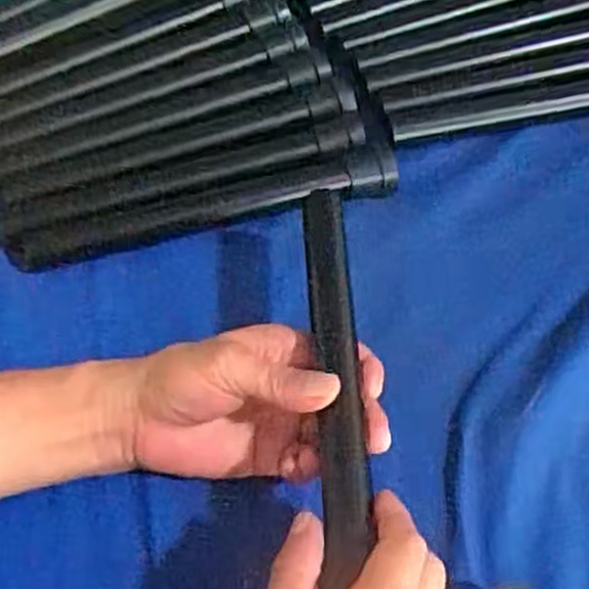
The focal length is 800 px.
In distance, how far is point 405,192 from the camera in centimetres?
57.2

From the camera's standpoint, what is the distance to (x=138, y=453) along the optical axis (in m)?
0.43

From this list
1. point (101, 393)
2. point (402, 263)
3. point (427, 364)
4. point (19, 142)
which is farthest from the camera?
point (19, 142)

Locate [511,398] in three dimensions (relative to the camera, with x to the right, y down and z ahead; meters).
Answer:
(0.130, 0.062, 0.466)

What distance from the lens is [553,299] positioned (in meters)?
0.51

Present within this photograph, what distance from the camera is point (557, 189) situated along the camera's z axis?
0.57 m

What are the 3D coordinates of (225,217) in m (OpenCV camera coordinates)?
(-0.044, -0.049, 0.554)

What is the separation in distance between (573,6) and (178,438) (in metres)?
0.48

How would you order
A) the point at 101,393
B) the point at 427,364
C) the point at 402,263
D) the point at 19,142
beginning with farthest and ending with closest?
1. the point at 19,142
2. the point at 402,263
3. the point at 427,364
4. the point at 101,393

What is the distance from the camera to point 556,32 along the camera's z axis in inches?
25.20

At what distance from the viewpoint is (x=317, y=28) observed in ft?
2.16

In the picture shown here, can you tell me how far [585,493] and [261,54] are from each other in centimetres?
40.0

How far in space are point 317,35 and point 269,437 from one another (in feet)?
1.15

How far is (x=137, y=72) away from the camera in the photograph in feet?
2.05

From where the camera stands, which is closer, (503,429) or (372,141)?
(503,429)

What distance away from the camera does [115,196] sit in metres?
0.56

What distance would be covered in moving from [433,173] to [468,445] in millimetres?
220

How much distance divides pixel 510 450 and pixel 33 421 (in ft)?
0.85

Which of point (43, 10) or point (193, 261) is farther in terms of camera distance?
point (43, 10)

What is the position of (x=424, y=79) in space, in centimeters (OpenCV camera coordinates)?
(10.0, -16.0, 62.0)

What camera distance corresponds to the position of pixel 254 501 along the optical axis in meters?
0.44

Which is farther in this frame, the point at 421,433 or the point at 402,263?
the point at 402,263

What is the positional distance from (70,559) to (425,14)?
479 millimetres
